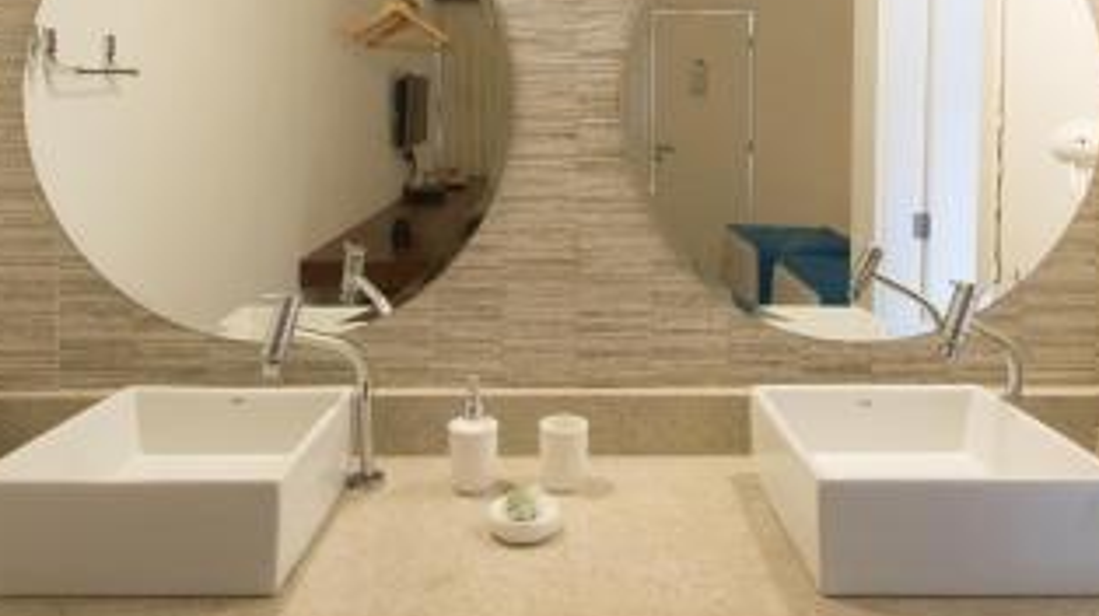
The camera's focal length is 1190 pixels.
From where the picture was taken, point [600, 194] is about 1.8 m away.
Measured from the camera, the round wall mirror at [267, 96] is 1.7 m away.
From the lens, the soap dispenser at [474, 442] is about 1.6 m away.
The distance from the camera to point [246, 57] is 1.7 m.
